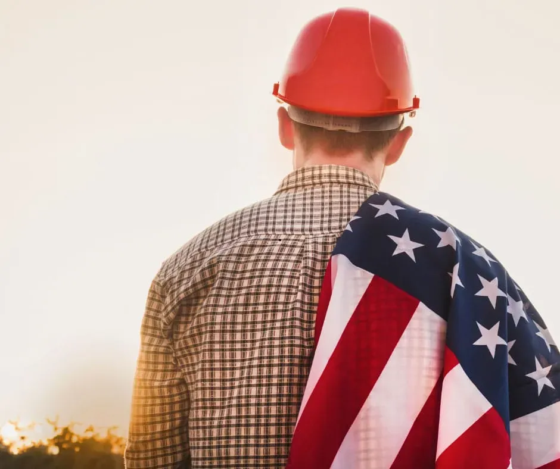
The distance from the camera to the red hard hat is 1.53 m.
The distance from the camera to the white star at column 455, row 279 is 1.24 m.
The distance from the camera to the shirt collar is 1.42 m.
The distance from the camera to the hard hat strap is 1.46 m.
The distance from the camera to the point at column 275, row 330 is 1.28 m.
